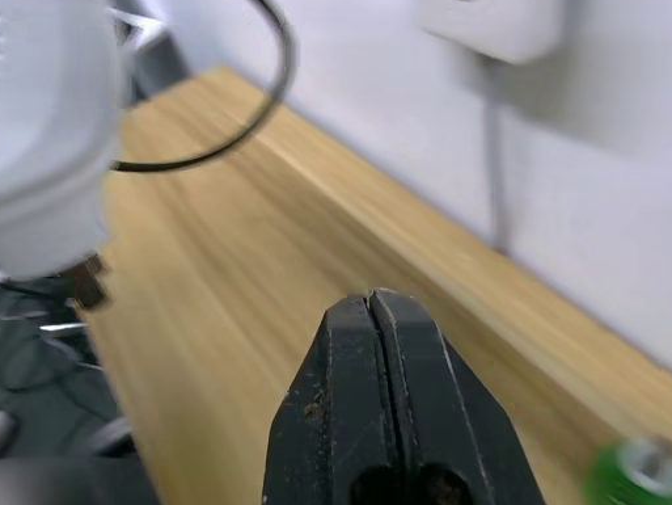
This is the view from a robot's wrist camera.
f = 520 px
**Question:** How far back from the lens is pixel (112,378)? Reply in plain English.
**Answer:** Measured from the camera, pixel (112,378) is 37.1 cm away.

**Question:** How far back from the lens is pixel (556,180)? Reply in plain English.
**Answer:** Measured from the camera, pixel (556,180) is 31.4 cm away.

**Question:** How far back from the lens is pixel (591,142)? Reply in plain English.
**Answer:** Measured from the camera, pixel (591,142) is 27.2 cm away.

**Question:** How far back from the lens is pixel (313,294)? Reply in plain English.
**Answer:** Measured from the camera, pixel (313,294) is 39.4 cm away.

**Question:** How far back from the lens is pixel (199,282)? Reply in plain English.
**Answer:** Measured from the camera, pixel (199,282) is 42.0 cm away.

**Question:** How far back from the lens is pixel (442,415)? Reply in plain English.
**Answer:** Measured from the camera, pixel (442,415) is 6.4 cm away.

